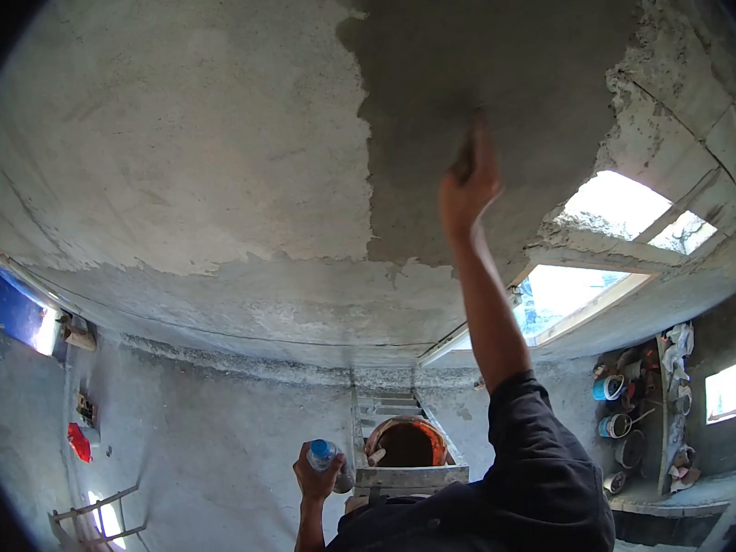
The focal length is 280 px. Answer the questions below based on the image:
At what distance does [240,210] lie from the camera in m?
0.555

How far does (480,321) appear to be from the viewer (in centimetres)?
35.6

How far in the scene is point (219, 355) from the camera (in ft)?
7.612

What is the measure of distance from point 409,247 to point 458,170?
384mm

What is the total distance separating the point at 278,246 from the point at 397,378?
2069 millimetres

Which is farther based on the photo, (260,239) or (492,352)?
(260,239)

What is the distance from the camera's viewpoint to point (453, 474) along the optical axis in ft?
2.197

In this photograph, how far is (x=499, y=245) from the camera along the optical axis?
0.649 m

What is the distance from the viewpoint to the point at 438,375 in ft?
8.169

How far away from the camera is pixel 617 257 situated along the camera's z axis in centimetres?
64.4

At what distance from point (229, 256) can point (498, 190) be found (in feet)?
2.309

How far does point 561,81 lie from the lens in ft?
0.799

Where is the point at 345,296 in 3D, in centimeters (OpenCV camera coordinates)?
(-7.6, 7.0, 97.7)

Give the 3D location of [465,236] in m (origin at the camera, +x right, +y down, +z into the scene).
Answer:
(0.122, -0.050, 0.340)

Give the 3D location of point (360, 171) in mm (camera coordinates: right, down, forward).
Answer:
(-13, -177, 462)

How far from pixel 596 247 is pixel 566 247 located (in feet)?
0.352

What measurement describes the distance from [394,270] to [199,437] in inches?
98.31

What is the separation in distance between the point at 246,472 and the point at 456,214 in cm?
266.2

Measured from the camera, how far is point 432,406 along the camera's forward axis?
2.285 meters
